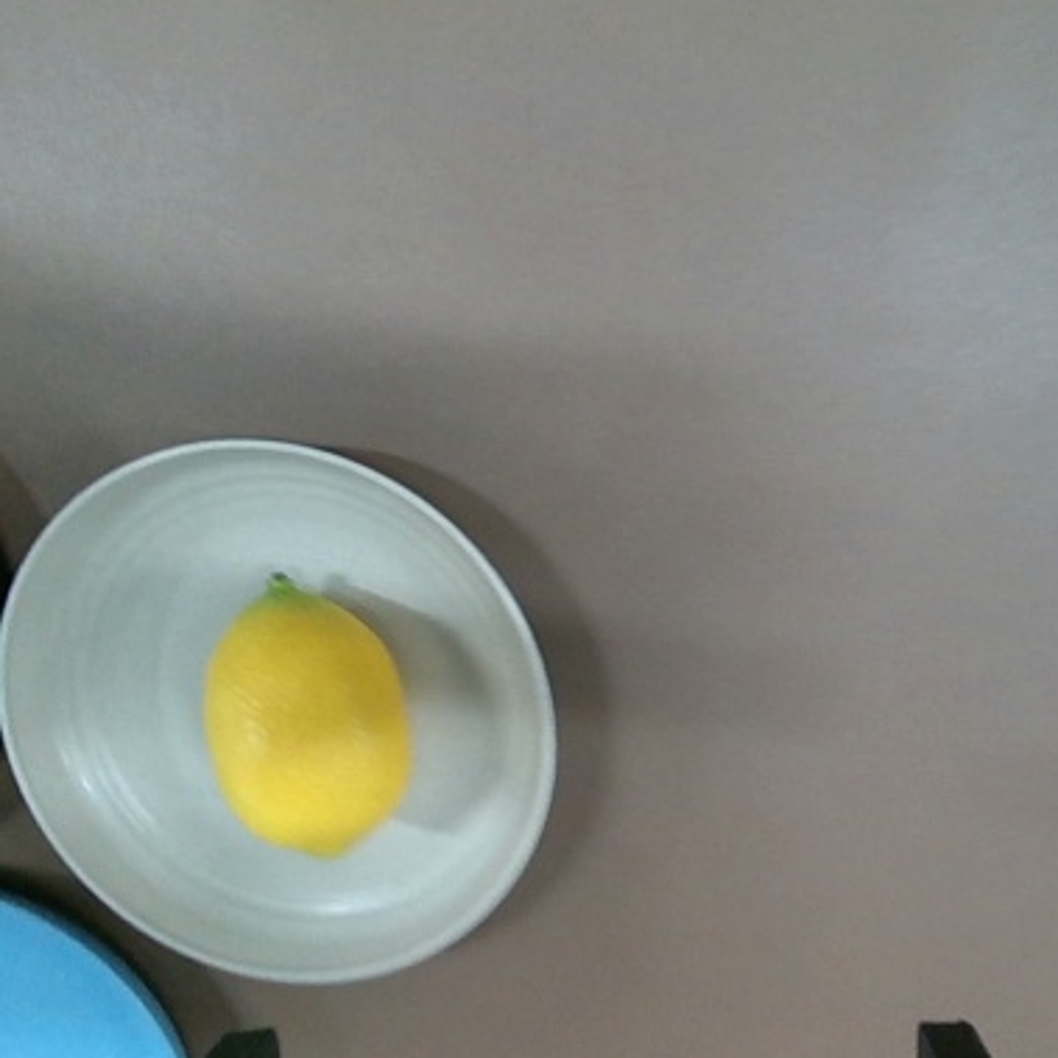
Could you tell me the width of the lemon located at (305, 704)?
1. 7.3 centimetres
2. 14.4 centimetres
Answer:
1.
